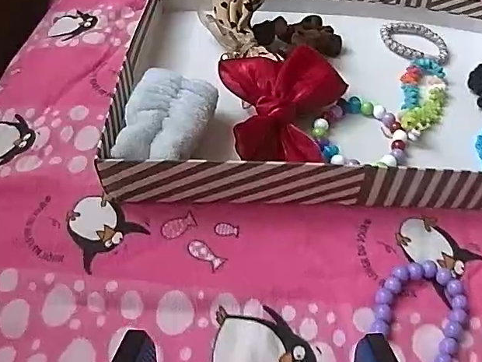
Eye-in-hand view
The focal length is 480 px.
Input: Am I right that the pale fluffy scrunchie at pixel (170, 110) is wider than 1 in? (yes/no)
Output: Yes.
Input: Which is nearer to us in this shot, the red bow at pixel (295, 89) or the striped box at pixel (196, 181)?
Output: The striped box.
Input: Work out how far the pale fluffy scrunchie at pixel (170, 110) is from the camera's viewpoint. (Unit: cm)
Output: 26.6 cm.
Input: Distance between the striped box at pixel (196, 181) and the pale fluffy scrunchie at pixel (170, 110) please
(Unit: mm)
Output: 47 mm.
